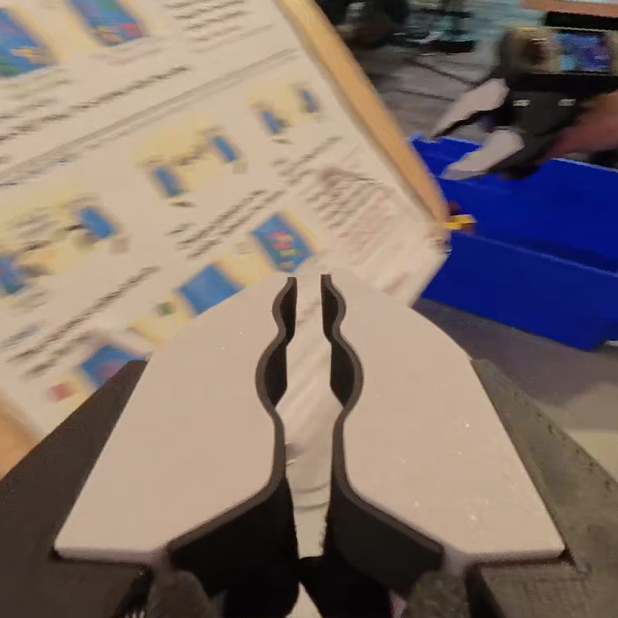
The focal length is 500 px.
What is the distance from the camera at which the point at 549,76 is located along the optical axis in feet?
1.268

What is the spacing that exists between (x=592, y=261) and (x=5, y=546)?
678 millimetres

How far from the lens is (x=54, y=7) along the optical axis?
0.241 meters

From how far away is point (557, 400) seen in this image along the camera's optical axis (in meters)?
0.459

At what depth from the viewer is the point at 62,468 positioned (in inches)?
2.86

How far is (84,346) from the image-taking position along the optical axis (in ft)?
0.660

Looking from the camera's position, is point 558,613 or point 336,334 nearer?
point 558,613

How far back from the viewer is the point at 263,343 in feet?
0.323

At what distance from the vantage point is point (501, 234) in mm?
673

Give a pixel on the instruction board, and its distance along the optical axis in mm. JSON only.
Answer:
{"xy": [0, 82], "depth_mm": 213}

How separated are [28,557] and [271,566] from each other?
12.51 inches

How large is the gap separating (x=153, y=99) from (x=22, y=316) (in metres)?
0.130

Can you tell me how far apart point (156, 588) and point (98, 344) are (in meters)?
0.163

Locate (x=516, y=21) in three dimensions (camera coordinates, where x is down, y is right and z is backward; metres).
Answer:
(-2.516, 1.828, -4.482)

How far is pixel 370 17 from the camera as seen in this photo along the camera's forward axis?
396.5 cm

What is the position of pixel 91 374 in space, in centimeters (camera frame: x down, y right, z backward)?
(2.6, -8.6, -19.9)
